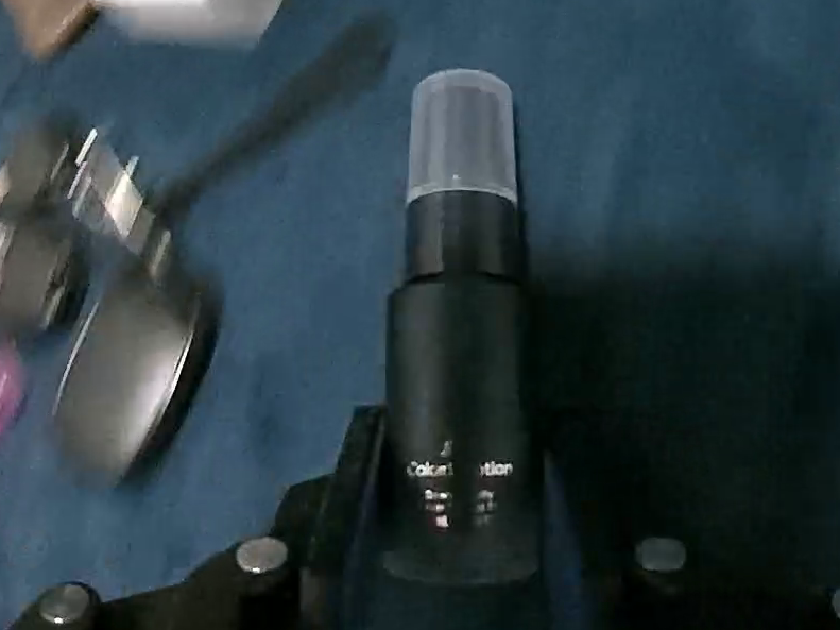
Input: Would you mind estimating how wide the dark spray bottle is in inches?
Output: About 0.9 inches.
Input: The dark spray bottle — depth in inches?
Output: About 4.1 inches.
